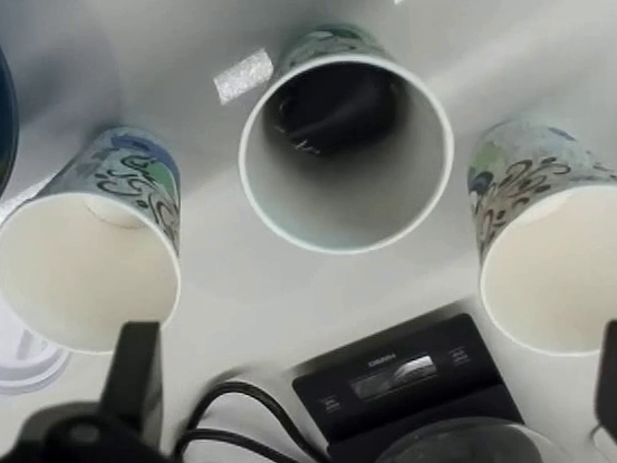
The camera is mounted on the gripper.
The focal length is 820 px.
> The point at (423, 38) vs the point at (410, 299): is the first one nearer the camera? Write 1 for yes and 0 for no.
1
> depth from camera for the point at (470, 432)
[cm]
roughly 52.4 cm
> Please report the distance between the lens and the black scale at (398, 375). [cm]
roughly 52.4 cm
> distance camera the point at (555, 396)
[cm]
roughly 54.8 cm
> Checking: how far is the black scale at (398, 375) from the point at (295, 254), in cm?
roughly 10.5 cm
> Quick one: the point at (569, 453) nearer the lens than the point at (295, 254)? Write 1 for yes and 0 for no.
0
> Along the viewing direction, how far away is the point at (240, 302), in cm?
roughly 51.0 cm
